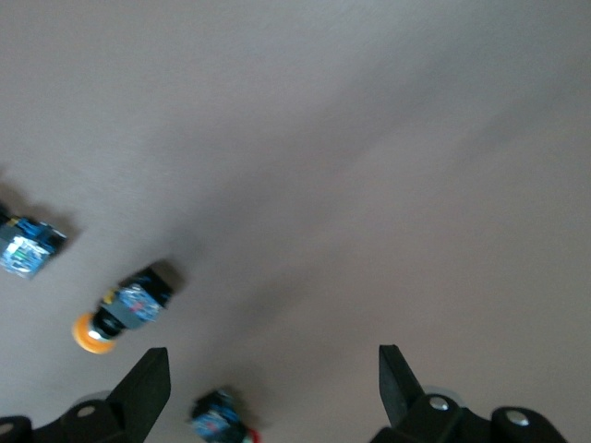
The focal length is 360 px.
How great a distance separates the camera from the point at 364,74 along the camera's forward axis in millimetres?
254

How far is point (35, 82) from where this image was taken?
0.251 meters

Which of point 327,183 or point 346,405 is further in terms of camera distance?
point 346,405

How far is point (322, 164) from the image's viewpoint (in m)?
0.279

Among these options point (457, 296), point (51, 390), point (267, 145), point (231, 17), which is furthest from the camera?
point (51, 390)

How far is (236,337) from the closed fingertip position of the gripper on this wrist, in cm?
19.4

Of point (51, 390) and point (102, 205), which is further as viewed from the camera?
point (51, 390)

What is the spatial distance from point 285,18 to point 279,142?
0.083 m

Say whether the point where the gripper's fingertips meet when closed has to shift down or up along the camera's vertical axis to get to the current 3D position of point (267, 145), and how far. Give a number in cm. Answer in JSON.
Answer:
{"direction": "up", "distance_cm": 11.9}

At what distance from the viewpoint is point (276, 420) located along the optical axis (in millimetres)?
392

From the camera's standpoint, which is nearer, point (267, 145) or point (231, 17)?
point (231, 17)

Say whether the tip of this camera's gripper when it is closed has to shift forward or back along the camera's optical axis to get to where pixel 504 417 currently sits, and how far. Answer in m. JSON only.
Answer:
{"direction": "back", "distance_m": 0.068}

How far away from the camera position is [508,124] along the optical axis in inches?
10.62

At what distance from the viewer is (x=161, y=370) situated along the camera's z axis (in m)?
0.141

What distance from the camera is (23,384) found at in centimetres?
35.9

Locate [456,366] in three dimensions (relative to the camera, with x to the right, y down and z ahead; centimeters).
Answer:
(16.4, 14.9, 36.7)

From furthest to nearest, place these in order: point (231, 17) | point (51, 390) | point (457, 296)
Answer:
point (51, 390) → point (457, 296) → point (231, 17)

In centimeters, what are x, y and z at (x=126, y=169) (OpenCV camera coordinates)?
(-13.4, -4.2, 27.7)

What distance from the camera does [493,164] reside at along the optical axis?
28.2 cm

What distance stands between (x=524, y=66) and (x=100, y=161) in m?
0.322

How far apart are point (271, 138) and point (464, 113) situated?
0.145 metres

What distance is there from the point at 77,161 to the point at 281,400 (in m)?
0.301

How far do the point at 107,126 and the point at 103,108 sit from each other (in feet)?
0.043

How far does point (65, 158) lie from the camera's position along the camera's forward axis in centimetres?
27.2

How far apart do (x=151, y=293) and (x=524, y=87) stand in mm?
329

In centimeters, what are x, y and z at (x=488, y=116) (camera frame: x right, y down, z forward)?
(14.4, -8.0, 26.8)

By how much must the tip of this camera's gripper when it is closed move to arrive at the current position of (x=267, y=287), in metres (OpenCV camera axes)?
(-0.017, -0.001, 0.159)
